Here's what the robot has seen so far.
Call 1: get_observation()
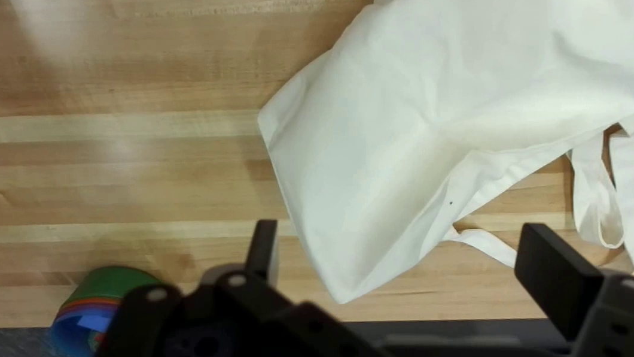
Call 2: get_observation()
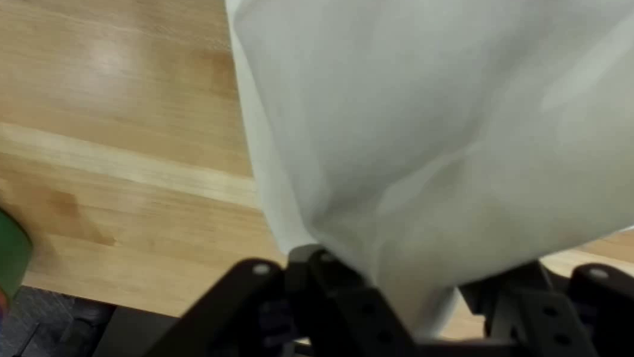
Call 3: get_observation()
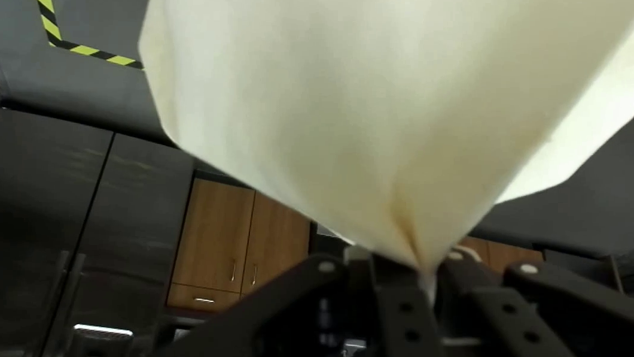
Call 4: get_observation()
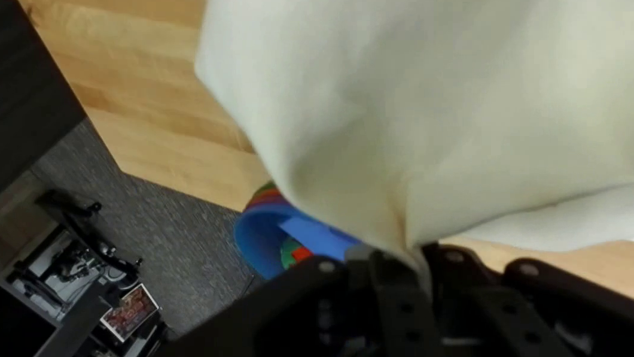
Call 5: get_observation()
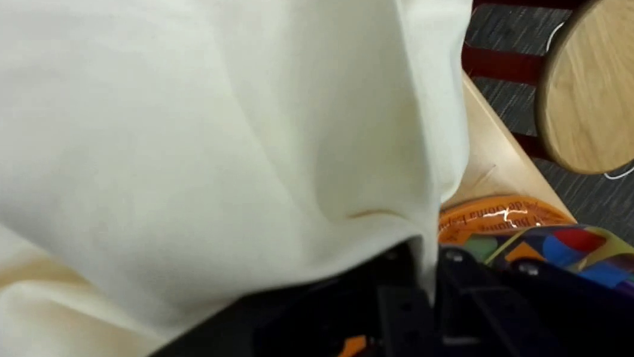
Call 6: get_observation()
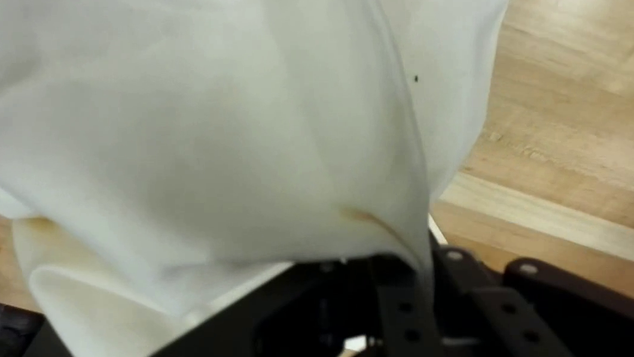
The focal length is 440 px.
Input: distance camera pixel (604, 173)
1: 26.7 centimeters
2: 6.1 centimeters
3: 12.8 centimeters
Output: 1
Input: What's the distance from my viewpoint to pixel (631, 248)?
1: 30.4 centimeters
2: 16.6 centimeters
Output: 1
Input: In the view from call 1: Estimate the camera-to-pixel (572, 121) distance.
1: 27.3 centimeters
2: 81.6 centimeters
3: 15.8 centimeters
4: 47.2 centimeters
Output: 1
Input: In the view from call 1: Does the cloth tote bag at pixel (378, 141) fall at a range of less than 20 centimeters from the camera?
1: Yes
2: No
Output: 2
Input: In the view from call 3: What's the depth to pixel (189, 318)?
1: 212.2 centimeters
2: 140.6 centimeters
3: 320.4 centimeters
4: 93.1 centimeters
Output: 1
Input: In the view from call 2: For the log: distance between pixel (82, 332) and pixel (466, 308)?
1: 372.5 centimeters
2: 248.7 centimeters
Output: 2
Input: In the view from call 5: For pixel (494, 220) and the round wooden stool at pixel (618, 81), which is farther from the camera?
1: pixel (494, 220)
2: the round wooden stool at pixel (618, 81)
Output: 2
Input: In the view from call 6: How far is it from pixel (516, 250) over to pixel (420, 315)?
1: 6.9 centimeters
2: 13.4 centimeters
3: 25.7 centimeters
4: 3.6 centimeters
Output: 3
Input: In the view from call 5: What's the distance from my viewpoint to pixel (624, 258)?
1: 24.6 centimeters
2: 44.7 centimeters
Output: 1
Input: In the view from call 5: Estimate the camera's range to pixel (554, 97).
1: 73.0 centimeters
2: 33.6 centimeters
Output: 1
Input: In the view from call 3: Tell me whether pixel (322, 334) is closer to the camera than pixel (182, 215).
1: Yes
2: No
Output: 1
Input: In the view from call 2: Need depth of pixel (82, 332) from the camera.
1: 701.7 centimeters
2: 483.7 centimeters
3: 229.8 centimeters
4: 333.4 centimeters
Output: 3
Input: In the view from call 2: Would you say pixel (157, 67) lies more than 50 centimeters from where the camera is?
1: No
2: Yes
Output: 1
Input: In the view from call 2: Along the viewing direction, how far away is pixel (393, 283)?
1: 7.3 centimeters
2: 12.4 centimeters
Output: 2
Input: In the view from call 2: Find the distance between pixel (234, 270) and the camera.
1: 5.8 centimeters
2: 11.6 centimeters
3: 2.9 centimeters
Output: 2
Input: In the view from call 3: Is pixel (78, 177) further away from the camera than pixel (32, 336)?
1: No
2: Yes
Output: 2
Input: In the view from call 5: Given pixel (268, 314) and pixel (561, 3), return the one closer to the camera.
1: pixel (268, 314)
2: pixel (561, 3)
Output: 1
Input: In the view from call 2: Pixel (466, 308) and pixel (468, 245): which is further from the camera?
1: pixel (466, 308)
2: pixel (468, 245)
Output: 1
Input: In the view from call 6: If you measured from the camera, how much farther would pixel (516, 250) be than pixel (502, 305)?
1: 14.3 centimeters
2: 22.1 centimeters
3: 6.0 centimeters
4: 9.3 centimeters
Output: 2
